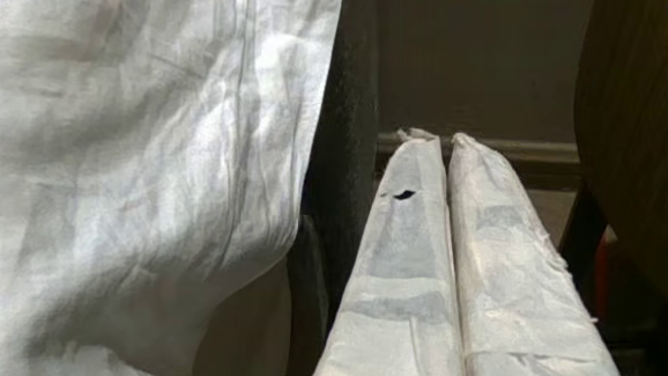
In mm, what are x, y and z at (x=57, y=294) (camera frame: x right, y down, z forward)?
(-75, 29, 209)

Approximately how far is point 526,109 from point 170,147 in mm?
738

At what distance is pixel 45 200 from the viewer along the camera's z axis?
0.218 meters

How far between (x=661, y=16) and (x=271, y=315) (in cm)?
23.8

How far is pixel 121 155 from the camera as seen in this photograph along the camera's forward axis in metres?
0.249

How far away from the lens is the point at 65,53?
0.762 feet

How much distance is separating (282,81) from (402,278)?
230 millimetres

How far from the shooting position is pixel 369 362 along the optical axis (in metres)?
0.082

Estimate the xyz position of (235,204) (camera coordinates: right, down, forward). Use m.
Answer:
(-0.035, 0.006, 0.277)

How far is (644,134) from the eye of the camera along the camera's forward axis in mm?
378

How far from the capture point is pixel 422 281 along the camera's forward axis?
94 millimetres

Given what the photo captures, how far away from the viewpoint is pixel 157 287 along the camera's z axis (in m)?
0.245

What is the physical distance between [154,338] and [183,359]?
0.038 m

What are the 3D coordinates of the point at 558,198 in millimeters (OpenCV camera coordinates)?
(315, 16, 1036)

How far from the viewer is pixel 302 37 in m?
0.323

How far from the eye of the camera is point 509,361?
8.2 cm

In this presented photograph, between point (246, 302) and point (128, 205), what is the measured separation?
0.128m
